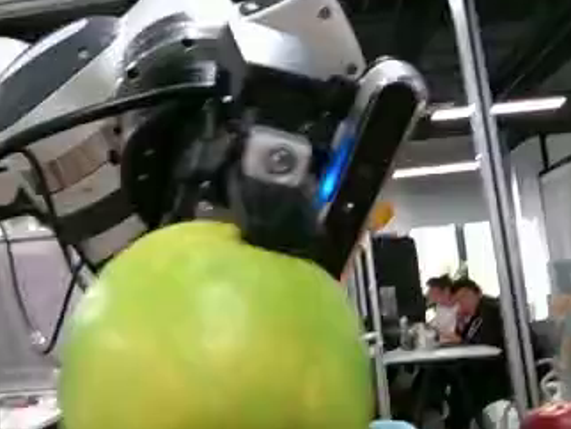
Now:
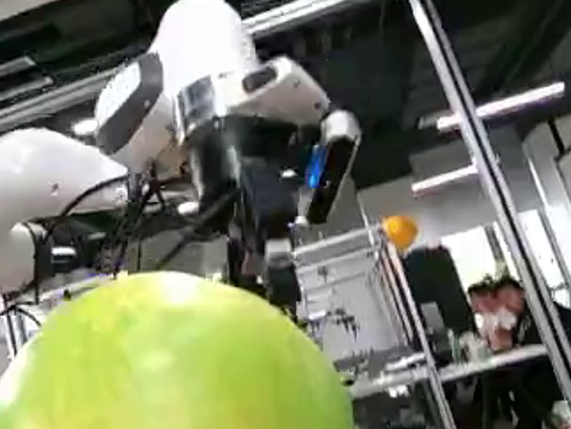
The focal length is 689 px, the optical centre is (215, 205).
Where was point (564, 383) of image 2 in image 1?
[517, 382]
